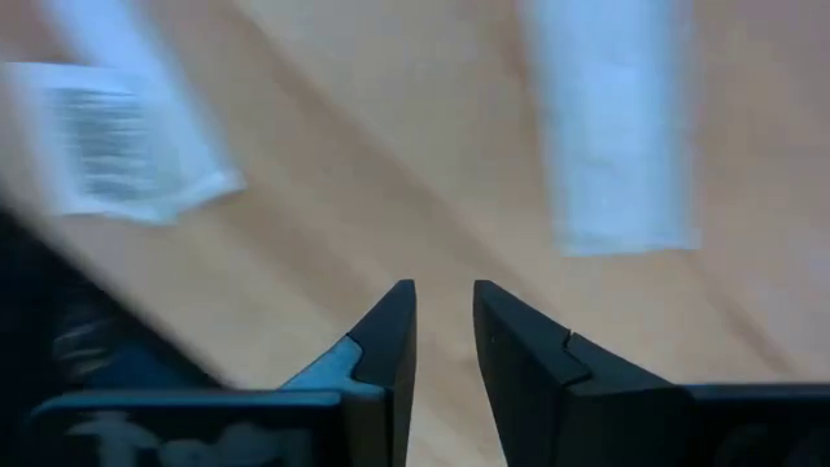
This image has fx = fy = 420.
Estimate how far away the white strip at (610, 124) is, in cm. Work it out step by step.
Actual span ≈ 3.7 cm
Edges: (541, 129), (682, 119)
Span in pixels = √((682 - 541)² + (129 - 119)²) = 141 px
Depth = focal length × actual span / span in pixels = 420 × 3.7 / 141 = 11.0 cm
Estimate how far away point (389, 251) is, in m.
0.148
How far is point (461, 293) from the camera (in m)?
0.149
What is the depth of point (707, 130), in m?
0.111
